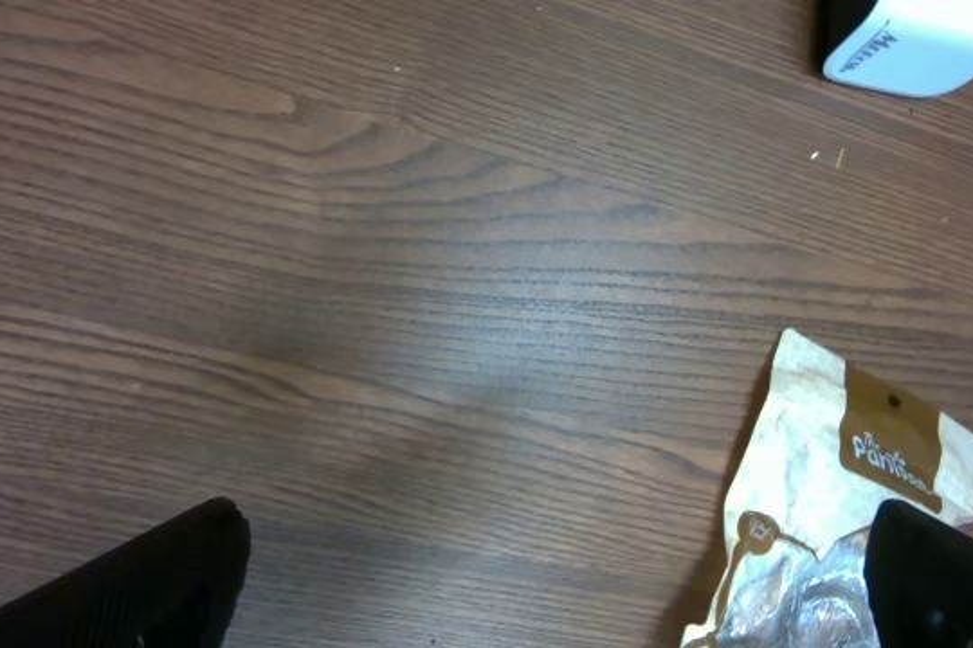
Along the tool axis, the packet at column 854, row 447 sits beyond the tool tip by 19.9 centimeters.
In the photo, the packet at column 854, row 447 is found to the right of the gripper.
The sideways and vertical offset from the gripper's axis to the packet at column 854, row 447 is 17.5 centimeters to the right and 13.7 centimeters down.
